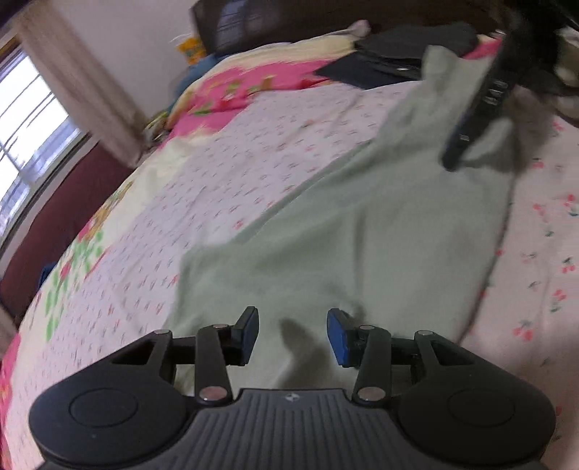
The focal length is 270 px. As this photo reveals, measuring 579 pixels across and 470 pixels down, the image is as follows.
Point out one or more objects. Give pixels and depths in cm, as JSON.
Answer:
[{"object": "pink floral quilt", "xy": [231, 90], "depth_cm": 68.4}]

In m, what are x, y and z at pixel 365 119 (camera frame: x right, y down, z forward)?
(0.104, -0.184, 0.338)

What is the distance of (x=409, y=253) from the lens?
176 millimetres

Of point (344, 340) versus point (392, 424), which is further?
point (344, 340)

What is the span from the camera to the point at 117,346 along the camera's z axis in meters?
0.270

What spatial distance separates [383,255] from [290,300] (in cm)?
7.3

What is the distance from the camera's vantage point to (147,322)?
27.1cm

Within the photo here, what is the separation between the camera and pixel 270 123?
509 millimetres

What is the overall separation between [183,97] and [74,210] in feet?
4.164

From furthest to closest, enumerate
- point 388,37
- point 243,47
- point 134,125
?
point 134,125 → point 243,47 → point 388,37

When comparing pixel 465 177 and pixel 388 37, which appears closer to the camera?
pixel 465 177

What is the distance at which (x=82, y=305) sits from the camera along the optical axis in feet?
1.324

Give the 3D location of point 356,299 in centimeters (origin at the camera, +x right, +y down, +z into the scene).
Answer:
(4.3, 3.2, 17.2)

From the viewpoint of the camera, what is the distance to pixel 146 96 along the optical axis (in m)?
1.762

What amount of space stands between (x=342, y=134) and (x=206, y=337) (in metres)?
0.328

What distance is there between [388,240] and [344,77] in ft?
1.555

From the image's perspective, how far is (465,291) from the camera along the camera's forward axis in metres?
0.140

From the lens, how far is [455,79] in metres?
0.281
